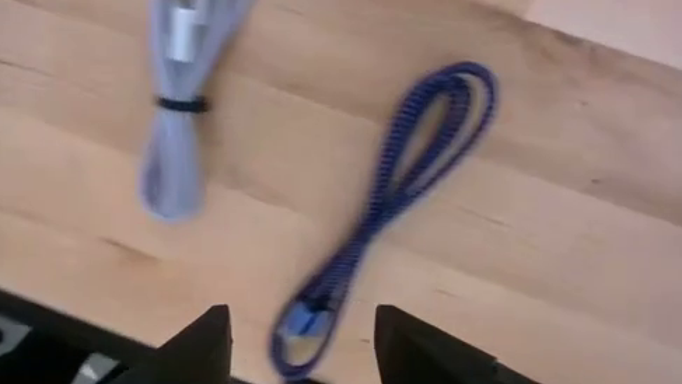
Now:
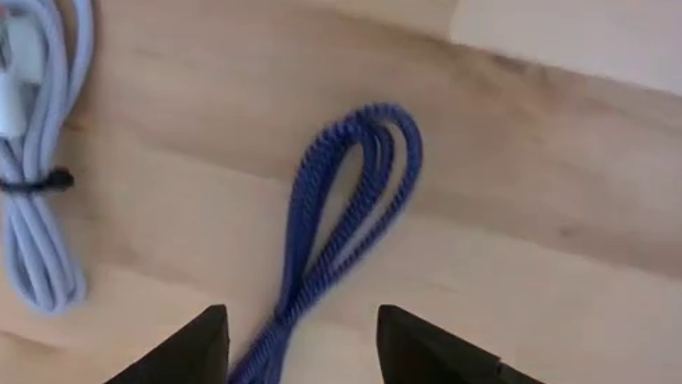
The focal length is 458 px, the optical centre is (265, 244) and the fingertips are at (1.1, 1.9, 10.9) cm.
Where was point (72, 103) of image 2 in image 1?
[226, 44]
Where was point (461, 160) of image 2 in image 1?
[521, 114]
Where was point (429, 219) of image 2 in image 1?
[489, 161]
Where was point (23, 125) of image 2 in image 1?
[193, 54]
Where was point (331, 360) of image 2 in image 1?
[395, 278]
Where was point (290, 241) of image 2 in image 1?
[377, 172]
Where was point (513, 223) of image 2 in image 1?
[556, 169]
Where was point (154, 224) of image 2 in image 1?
[266, 151]
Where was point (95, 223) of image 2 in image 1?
[215, 148]
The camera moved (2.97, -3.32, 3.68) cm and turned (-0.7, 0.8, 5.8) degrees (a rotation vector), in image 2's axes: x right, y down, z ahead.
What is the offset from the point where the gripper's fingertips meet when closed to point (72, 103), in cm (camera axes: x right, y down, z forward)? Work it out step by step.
Match in image 1: (226, 44)
Lens distortion: small
With the camera's turn undone = (226, 44) rotated by (0.7, -0.8, -5.8) degrees = (199, 42)
Disparity in x = 199 - 72 = 127 px
Pixels from centre = 199 - 265 = -66 px
Depth = (focal length * move right - pixels from centre * move ahead) / disparity = (458 * 2.97 - (-66) * 3.68) / 127 = (1360.26 - (-242.88)) / 127 = 1603.14 / 127 = 12.6 cm
Right of the camera = (x - centre x) * depth / focal length = (72 - 265) * 12.6 / 458 = -5.3 cm
Down from the camera = (y - centre y) * depth / focal length = (103 - 244) * 12.6 / 458 = -3.9 cm
Offset = (right, down, depth) - fingertips = (-5.3, -3.9, 12.6) - (1.1, 1.9, 10.9) = (-6.4, -5.8, 1.7) cm
Between the fingers? no
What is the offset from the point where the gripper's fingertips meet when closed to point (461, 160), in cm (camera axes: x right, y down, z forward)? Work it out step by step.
Match in image 1: (521, 114)
Lens distortion: small
With the camera's turn undone = (521, 114) rotated by (0.7, -0.8, -5.8) degrees = (499, 84)
Disparity in y = 84 - 160 = -76 px
Pixels from centre = 84 - 244 = -160 px
Depth = (focal length * move down - pixels from centre * move ahead) / disparity = (458 * (-3.32) - (-160) * 3.68) / (-76) = (-1520.56 - (-588.8)) / (-76) = -931.76 / (-76) = 12.3 cm
Right of the camera = (x - centre x) * depth / focal length = (461 - 265) * 12.3 / 458 = 5.3 cm
Down from the camera = (y - centre y) * depth / focal length = (160 - 244) * 12.3 / 458 = -2.3 cm
Offset = (right, down, depth) - fingertips = (5.3, -2.3, 12.3) - (1.1, 1.9, 10.9) = (4.2, -4.2, 1.4) cm
Between the fingers? no
